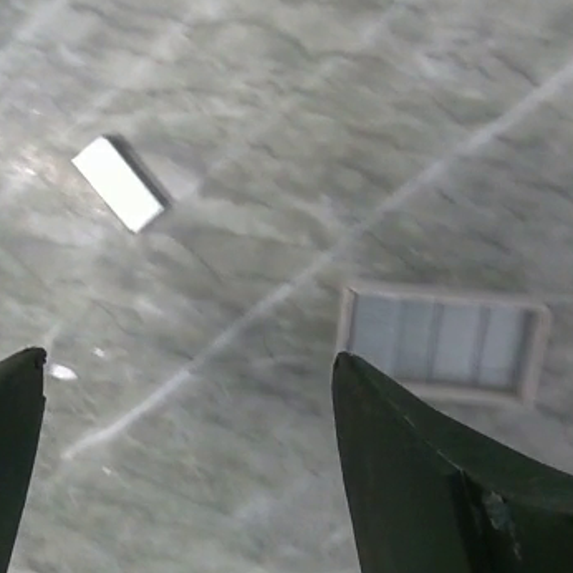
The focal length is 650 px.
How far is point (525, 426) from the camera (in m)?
0.20
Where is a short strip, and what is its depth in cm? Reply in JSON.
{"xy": [118, 184], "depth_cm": 19.2}
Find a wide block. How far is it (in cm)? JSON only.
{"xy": [444, 343], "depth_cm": 19.1}
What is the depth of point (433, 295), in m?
0.19
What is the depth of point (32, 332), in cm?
21.3
